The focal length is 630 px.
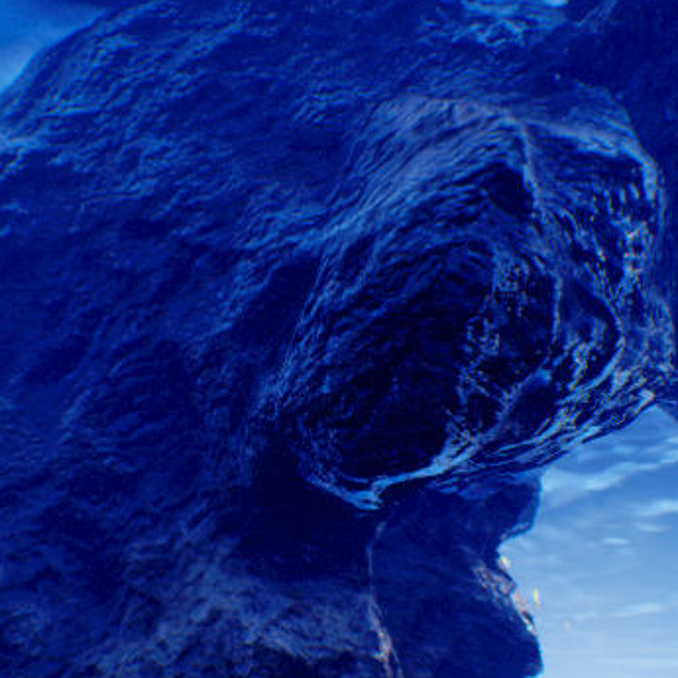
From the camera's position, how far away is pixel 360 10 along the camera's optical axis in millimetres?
5902

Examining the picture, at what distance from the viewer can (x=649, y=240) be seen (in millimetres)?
4770

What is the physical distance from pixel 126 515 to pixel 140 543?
1.28 feet

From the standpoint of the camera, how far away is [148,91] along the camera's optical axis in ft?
18.8

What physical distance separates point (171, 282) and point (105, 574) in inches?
92.8

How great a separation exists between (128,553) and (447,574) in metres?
2.66

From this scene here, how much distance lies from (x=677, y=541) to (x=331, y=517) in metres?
17.9

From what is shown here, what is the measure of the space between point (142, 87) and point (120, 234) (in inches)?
54.8

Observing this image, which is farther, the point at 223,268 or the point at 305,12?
the point at 305,12

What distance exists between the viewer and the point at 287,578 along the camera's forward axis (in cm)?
400

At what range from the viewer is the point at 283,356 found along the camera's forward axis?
4.00 m

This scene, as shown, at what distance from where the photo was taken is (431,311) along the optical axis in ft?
10.8

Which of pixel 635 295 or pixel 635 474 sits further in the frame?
pixel 635 474

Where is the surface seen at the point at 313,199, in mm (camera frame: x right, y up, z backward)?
(-218, 1019, -4970)

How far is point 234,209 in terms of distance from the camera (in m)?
5.16

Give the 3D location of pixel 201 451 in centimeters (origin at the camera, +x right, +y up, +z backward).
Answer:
(-103, -85, -454)

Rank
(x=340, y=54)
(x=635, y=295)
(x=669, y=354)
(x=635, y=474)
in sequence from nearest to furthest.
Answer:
1. (x=635, y=295)
2. (x=669, y=354)
3. (x=340, y=54)
4. (x=635, y=474)

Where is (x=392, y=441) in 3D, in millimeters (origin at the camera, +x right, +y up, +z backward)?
(276, -567, -3387)

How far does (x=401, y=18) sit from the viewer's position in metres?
5.80

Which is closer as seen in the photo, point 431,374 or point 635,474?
point 431,374

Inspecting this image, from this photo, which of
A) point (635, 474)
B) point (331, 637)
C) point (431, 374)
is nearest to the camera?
point (431, 374)

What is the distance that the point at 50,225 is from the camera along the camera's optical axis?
215 inches

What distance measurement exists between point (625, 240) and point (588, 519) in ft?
48.2
